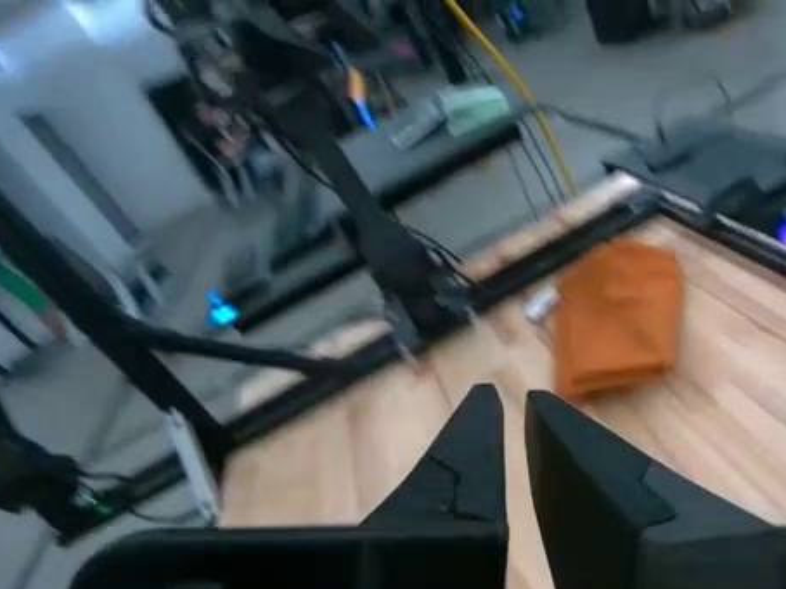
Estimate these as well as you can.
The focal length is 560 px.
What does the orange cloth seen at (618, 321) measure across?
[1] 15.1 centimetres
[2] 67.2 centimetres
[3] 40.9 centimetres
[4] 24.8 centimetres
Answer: 1
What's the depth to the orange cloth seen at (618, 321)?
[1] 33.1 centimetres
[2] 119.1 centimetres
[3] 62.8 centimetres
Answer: 3
